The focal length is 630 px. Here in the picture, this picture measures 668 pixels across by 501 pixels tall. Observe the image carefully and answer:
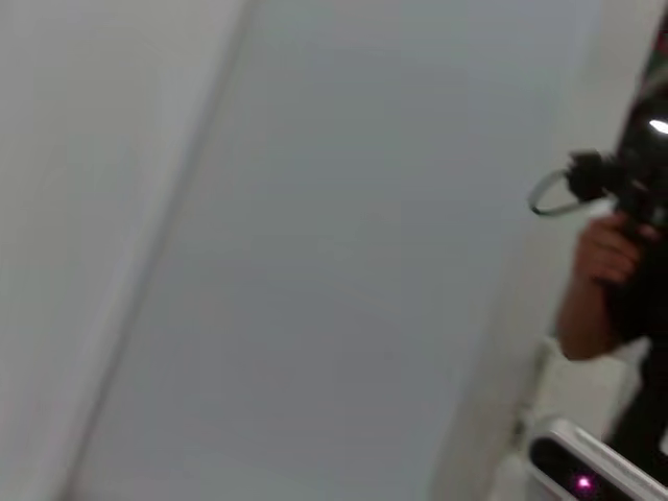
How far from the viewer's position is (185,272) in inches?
27.61

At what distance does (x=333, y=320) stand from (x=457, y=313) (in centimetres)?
13.1

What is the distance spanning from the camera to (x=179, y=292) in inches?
27.56

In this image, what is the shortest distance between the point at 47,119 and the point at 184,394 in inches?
13.72

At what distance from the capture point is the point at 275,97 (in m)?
0.707

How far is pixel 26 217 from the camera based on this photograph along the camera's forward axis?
46.1 cm

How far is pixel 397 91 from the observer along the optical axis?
27.31 inches

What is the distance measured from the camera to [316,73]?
27.75 inches

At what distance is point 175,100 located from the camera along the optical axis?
0.633 meters

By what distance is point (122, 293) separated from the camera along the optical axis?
0.663 m

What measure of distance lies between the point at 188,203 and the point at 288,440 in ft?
0.921

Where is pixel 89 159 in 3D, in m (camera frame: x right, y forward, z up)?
(-0.191, 0.516, 0.076)

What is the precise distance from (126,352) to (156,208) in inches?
6.44

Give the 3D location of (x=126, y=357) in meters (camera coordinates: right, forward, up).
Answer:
(-0.219, 0.700, -0.114)

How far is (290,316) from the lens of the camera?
0.685 m

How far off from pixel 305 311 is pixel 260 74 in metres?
0.269

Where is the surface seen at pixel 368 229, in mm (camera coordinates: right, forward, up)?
(45, 685, 26)

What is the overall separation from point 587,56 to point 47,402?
2.127 ft
